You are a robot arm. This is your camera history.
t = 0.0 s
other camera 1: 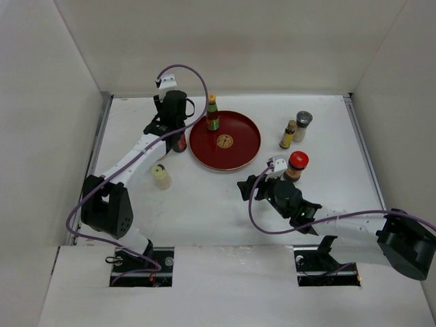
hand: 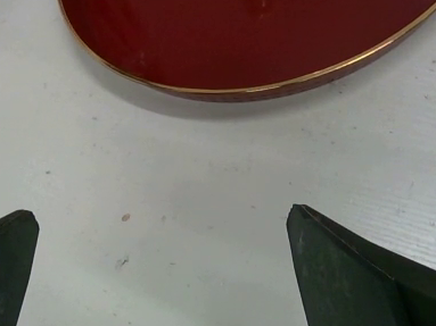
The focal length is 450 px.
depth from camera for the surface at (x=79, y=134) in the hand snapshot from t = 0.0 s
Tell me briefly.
Close to 11.9 inches.
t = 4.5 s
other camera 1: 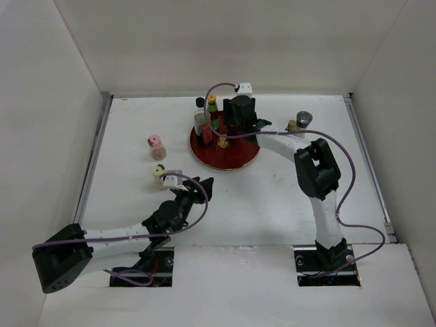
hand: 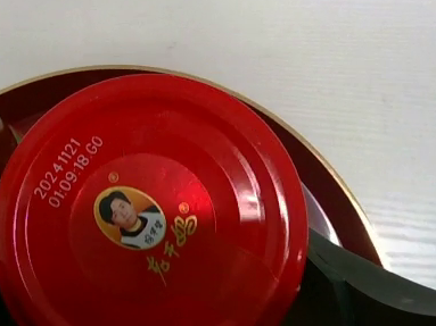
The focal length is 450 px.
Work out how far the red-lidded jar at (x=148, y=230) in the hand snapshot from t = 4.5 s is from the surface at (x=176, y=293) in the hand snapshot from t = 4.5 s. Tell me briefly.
Just about 0.5 inches.
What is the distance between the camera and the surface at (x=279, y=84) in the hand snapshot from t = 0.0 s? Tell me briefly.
Roughly 9.8 inches.
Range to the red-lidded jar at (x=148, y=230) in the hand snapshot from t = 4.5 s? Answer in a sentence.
The depth is 3.5 inches.
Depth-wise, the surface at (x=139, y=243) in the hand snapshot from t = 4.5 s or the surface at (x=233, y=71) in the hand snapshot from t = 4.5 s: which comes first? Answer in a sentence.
That would be the surface at (x=139, y=243) in the hand snapshot from t = 4.5 s.
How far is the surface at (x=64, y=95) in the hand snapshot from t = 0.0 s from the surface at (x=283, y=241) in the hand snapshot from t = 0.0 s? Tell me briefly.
About 7.5 inches.
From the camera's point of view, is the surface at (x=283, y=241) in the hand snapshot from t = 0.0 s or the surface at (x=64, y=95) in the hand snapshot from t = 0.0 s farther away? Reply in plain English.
Farther: the surface at (x=64, y=95) in the hand snapshot from t = 0.0 s
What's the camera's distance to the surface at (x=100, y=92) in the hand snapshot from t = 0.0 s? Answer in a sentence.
I'd say 12.3 inches.
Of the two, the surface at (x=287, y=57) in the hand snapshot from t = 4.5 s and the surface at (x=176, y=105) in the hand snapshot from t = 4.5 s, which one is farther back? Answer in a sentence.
The surface at (x=287, y=57) in the hand snapshot from t = 4.5 s is deeper.
